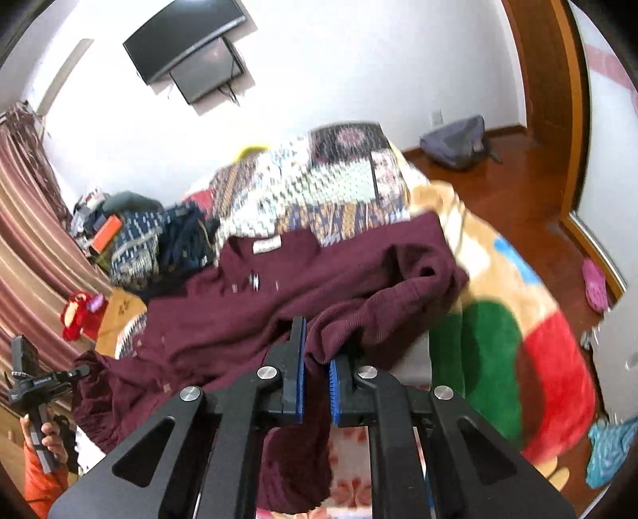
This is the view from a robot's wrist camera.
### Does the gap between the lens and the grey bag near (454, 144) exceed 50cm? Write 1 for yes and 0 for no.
1

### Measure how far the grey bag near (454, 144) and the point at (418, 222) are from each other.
126.6cm

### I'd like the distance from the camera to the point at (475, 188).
Roughly 108.8cm.

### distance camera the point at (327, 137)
Its depth is about 73.0cm.

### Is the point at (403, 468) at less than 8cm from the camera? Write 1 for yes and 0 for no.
1

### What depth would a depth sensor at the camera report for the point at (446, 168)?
That's 127.8cm.

